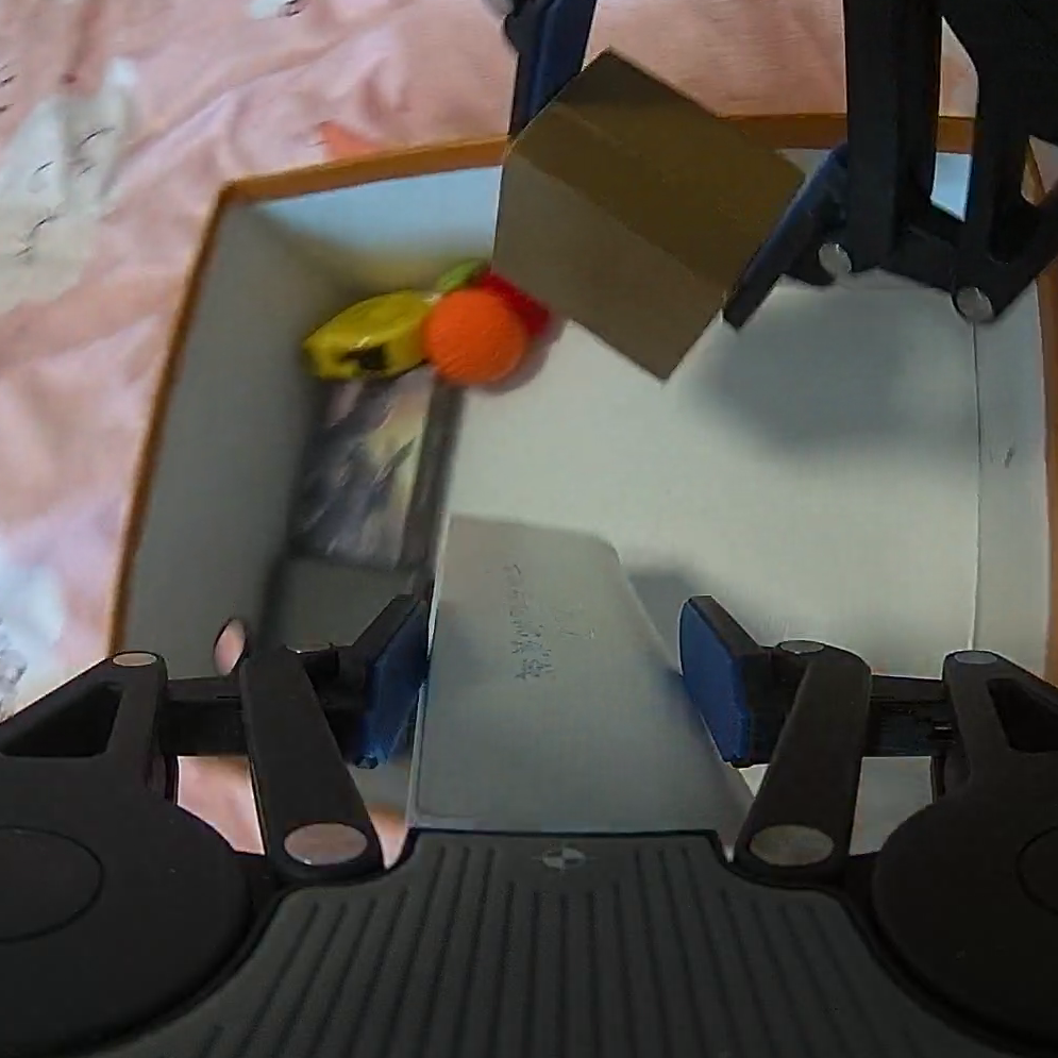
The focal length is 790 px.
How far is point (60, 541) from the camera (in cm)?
39.1
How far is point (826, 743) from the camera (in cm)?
7.6
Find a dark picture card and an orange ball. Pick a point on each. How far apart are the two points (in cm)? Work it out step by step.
Dark picture card: at (373, 475), depth ≈ 32.8 cm
Orange ball: at (474, 337), depth ≈ 31.7 cm
Offset across the image ≈ 7.2 cm
Depth offset = 32.8 − 31.7 = 1.1 cm
Straight-line distance = √(offset across the image² + depth offset²) = √(7.2² + 1.1²) = 7.3 cm
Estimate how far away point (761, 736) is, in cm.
9.7
